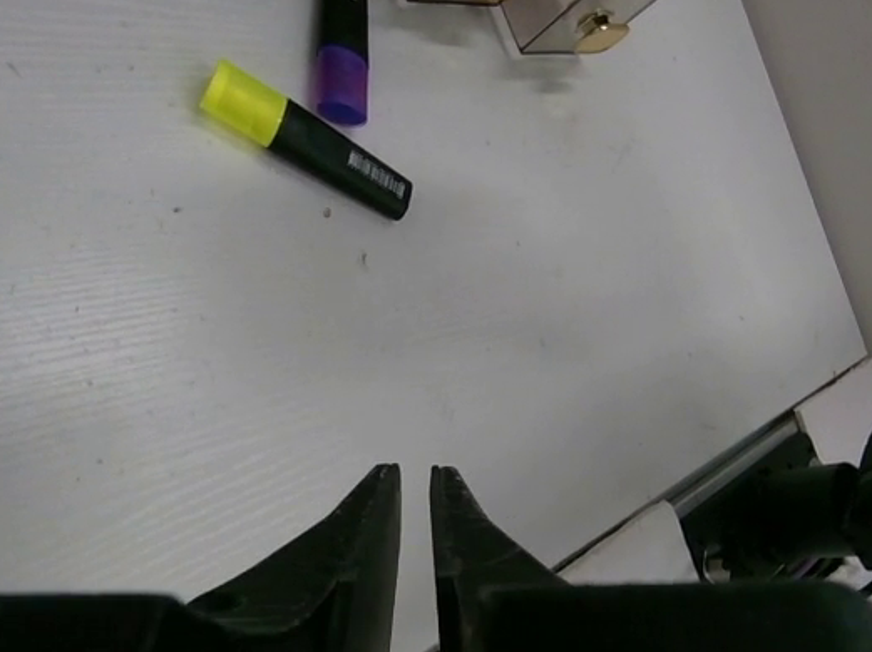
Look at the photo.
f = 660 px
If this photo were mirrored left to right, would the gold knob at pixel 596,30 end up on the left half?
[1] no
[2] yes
[2]
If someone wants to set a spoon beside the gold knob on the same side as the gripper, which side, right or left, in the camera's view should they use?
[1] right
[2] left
[2]
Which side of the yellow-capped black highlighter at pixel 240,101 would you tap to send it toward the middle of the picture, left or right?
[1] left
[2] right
[1]
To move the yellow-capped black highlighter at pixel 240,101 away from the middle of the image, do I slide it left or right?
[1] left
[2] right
[1]
